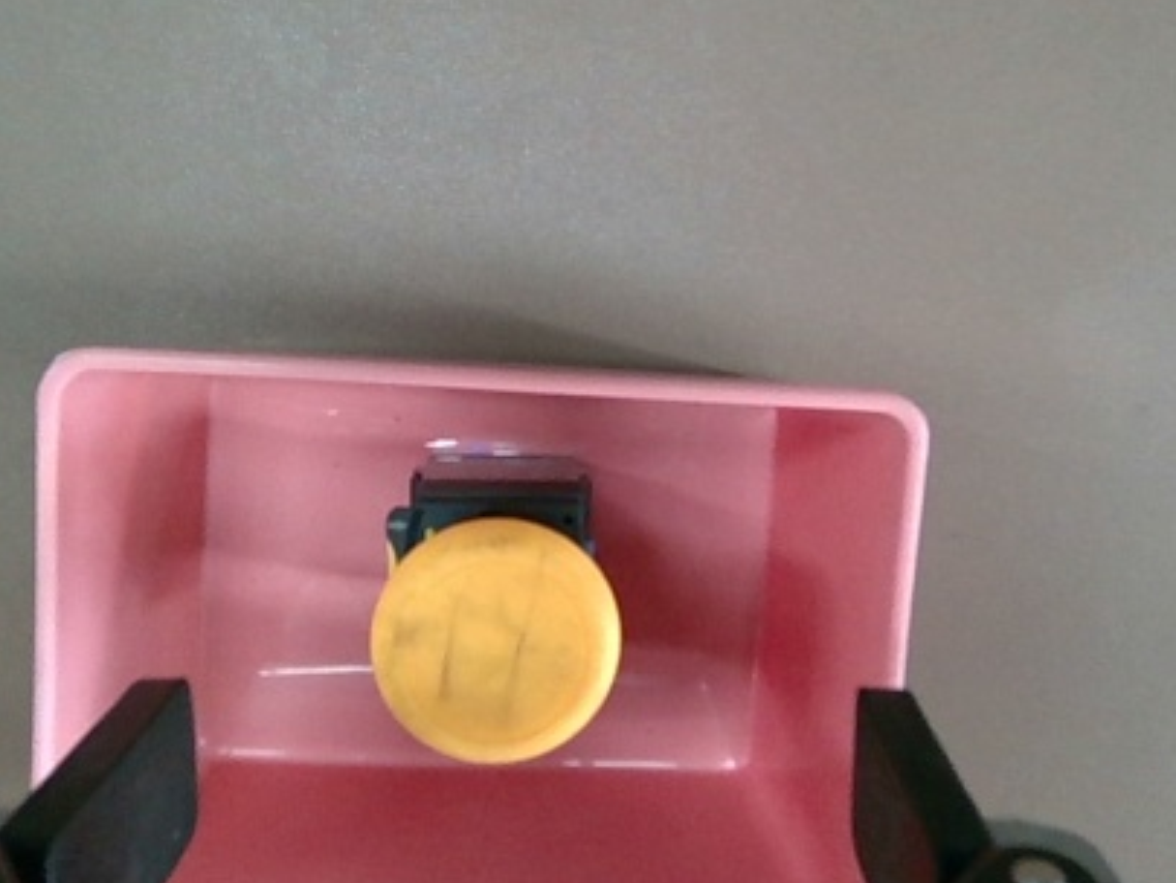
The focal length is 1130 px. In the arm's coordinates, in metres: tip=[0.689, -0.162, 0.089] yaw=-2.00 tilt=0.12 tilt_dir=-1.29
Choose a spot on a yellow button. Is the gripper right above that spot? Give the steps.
Yellow button: pixel (495, 637)
Where the gripper would land: (532, 693)
Error right in the image ≈ -0.006 m
Error up in the image ≈ 0.009 m
Image right, in the arm's axes = (cos(yaw), sin(yaw)) = (cos(-2.00), sin(-2.00)) = (-0.416, -0.909)
Image up, in the arm's axes = (-sin(yaw), cos(yaw)) = (0.909, -0.416)
Move = error right × image right + error up × image up = -0.006 × (-0.416, -0.909) + 0.009 × (0.909, -0.416) = (0.011, 0.002) m
New position = tip + move = (0.689, -0.162) + (0.011, 0.002) = (0.700, -0.160) m
Length of the move = √(0.011² + 0.002²) = 0.011 m
Lined up (within 0.02 m)? 0.011 < 0.02, so yes
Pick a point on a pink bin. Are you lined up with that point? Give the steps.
Pink bin: pixel (669, 855)
Where the gripper would land: (532, 693)
Error right in the image ≈ 0.028 m
Error up in the image ≈ -0.057 m
Image right, in the arm's axes = (cos(yaw), sin(yaw)) = (cos(-2.00), sin(-2.00)) = (-0.416, -0.909)
Image up, in the arm's axes = (-sin(yaw), cos(yaw)) = (0.909, -0.416)
Move = error right × image right + error up × image up = 0.028 × (-0.416, -0.909) + (-0.057) × (0.909, -0.416) = (-0.063, -0.002) m
New position = tip + move = (0.689, -0.162) + (-0.063, -0.002) = (0.626, -0.164) m
Length of the move = √((-0.063)² + (-0.002)²) = 0.063 m
Lined up (within 0.02 m)? 0.063 ≥ 0.02, so no
